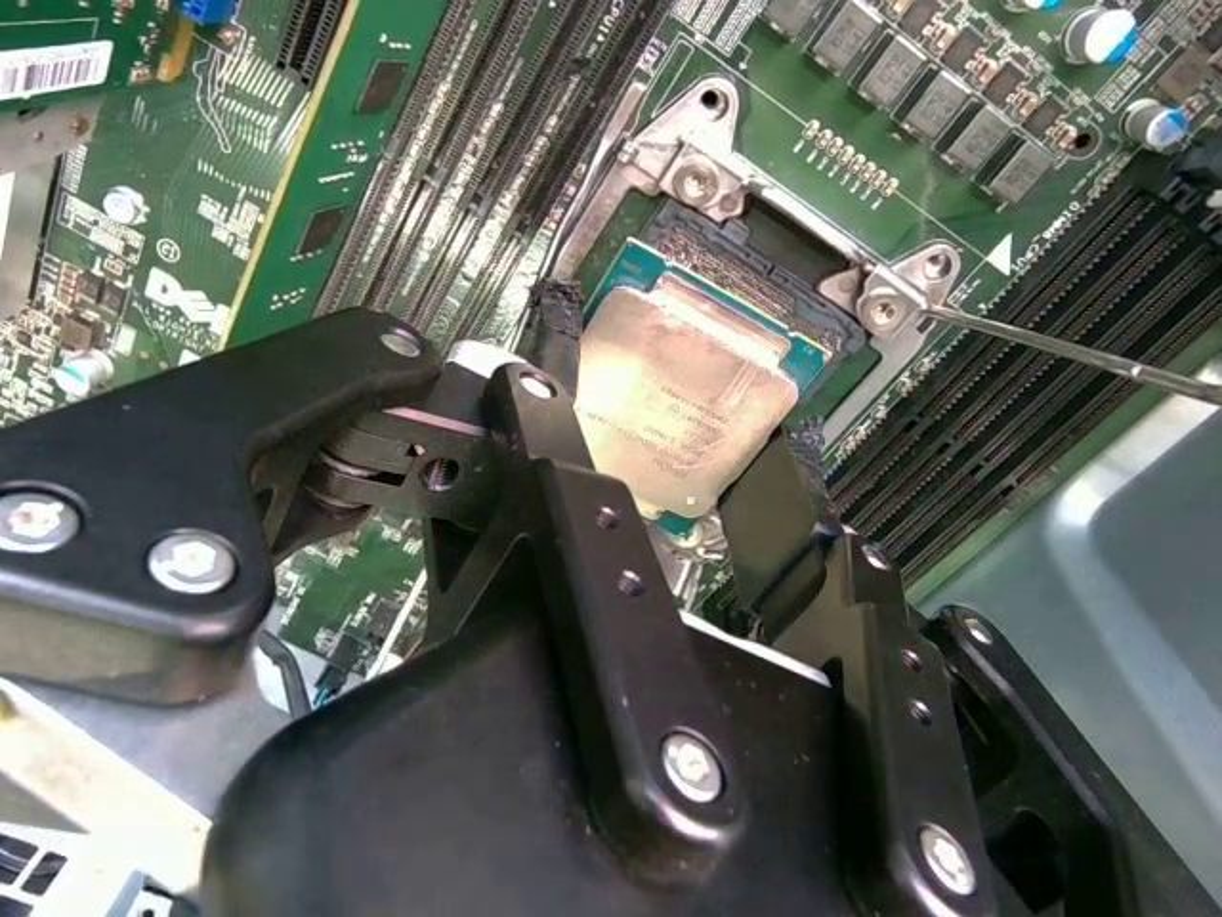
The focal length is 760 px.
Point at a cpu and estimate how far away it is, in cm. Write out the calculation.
Location: (686, 409)
Edge pixels: (579, 339), (762, 446)
Span in the image = √((762 - 579)² + (446 - 339)²) = 212 px
Actual span ≈ 4.3 cm
Distance = focal length · actual span / span in the image = 760 · 4.3 / 212 = 15.4 cm
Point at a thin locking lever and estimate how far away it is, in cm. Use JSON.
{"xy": [1091, 358], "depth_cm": 11.5}
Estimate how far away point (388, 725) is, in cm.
5.9
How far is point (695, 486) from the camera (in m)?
0.157
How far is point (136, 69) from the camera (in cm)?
12.6
